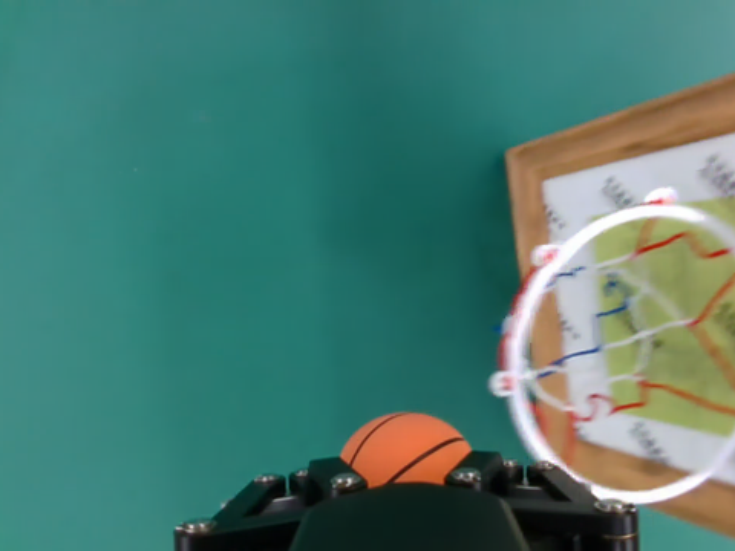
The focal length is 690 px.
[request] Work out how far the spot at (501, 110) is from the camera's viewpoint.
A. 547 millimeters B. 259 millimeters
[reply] A
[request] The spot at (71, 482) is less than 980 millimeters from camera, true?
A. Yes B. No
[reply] A
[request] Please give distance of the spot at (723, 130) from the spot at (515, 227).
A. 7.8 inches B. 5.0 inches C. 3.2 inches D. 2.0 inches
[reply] A
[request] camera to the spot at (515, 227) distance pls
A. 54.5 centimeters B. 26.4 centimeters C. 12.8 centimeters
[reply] A
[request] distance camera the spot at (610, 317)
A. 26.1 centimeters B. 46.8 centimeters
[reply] B
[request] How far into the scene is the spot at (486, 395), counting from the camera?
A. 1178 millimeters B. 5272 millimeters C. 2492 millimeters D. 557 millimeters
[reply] D
